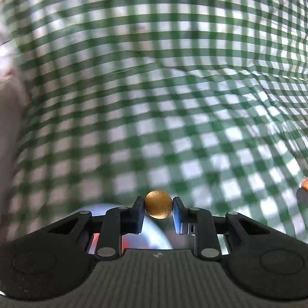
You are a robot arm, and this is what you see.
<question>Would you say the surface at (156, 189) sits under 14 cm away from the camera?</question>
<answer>no</answer>
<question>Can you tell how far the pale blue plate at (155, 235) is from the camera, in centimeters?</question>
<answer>Its depth is about 22.1 cm.</answer>
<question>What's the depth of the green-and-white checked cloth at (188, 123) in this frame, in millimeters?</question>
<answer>I'd say 366 mm.</answer>
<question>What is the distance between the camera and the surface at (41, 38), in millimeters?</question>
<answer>Somewhere near 333 mm.</answer>
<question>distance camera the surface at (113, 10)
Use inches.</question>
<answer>The surface at (113, 10) sits about 13.5 in away.</answer>
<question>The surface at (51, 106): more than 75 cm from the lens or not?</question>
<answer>no</answer>
